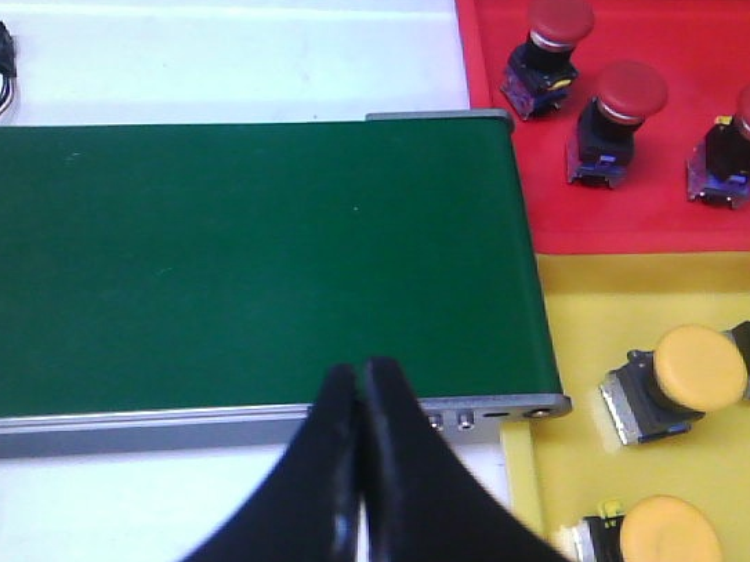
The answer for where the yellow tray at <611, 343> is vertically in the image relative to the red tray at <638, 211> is down.
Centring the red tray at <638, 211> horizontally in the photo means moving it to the left.
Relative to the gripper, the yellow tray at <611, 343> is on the right.
